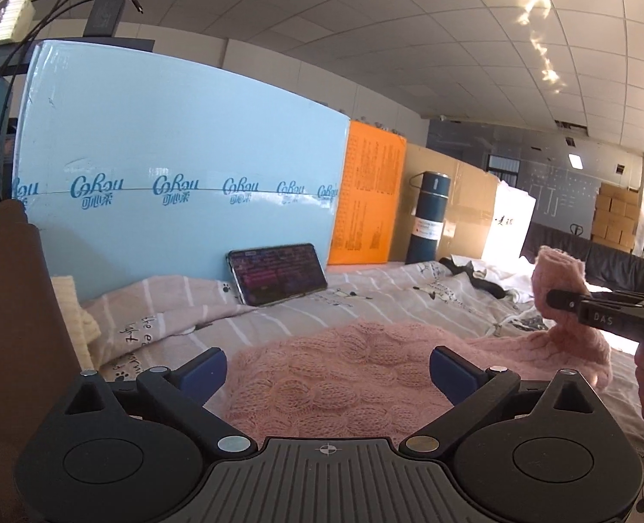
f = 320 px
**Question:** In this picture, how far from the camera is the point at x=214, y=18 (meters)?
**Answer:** 2.758 meters

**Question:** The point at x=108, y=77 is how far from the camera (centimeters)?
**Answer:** 20.9 centimeters

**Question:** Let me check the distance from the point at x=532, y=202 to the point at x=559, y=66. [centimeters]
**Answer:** 279.1 centimeters

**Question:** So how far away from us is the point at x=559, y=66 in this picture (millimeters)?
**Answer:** 2173 millimeters

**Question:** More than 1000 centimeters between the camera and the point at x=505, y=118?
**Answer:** no

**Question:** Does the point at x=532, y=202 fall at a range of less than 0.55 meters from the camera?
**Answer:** no

